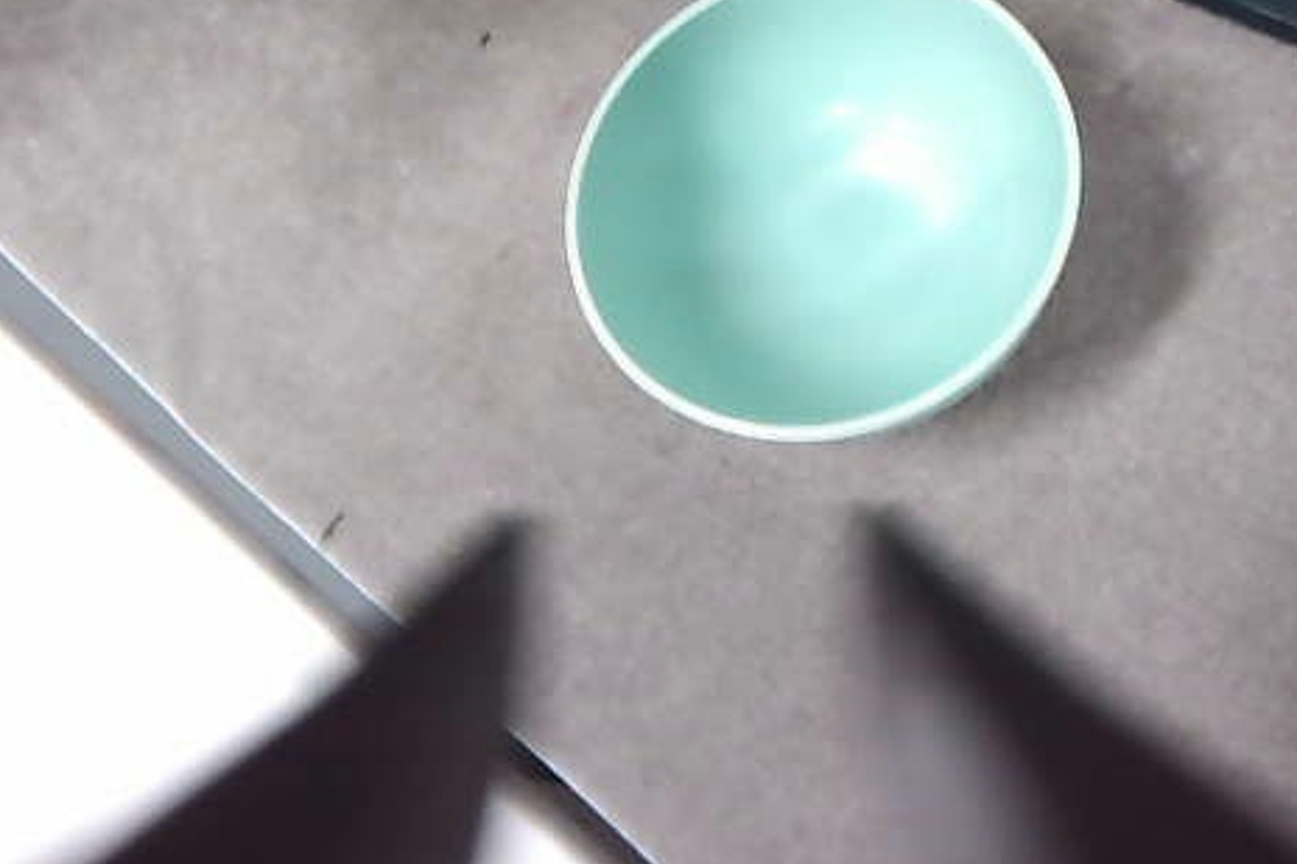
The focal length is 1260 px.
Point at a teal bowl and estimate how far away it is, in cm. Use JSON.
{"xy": [823, 199], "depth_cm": 34.4}
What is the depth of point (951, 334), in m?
0.31
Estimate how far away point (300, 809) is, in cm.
7.3
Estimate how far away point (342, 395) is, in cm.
37.7
